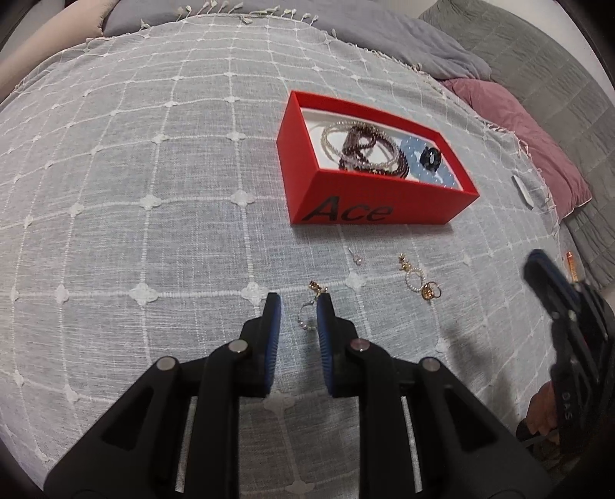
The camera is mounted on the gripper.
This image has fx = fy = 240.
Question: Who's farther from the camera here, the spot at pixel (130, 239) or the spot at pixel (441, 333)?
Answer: I'd go with the spot at pixel (441, 333).

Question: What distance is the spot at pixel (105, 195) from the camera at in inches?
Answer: 5.5 inches from the camera.

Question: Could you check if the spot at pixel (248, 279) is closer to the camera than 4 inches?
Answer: nope

